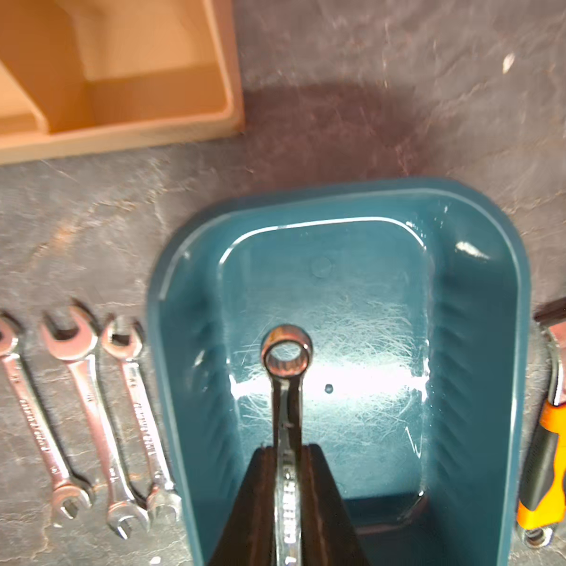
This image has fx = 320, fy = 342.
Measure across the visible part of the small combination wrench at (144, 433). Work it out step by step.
Real size ≈ 14.2 cm
Edge pixels: (120, 334), (165, 518)
Size in the image = √((165 - 120)² + (518 - 334)²) = 189 px
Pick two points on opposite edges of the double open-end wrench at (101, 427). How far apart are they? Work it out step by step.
Real size ≈ 14.2 cm
Edge pixels: (70, 337), (134, 519)
Size in the image = √((134 - 70)² + (519 - 337)²) = 193 px
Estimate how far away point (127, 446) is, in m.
0.231
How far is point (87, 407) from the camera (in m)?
0.222
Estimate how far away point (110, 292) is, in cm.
20.5
